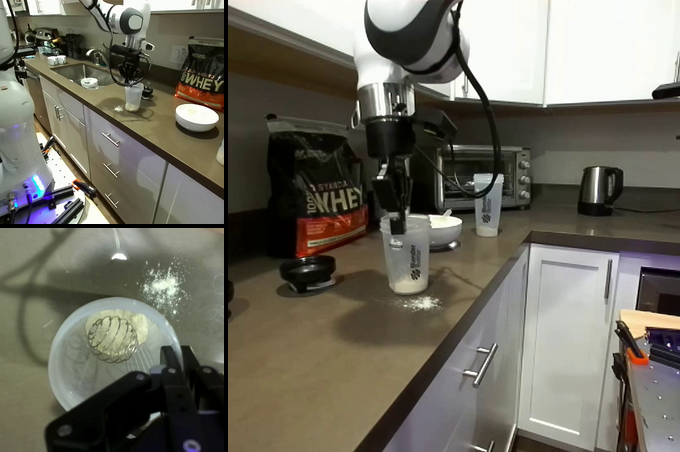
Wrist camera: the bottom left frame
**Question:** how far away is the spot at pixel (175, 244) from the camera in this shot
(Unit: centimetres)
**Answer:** 25.4cm

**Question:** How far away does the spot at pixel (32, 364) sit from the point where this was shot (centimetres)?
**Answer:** 29.1cm

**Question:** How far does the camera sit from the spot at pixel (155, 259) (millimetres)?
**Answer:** 258mm

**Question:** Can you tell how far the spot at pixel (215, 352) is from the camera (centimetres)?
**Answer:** 29.0cm

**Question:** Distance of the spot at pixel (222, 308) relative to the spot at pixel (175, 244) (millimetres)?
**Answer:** 98mm

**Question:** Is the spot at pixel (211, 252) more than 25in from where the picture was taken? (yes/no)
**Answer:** No

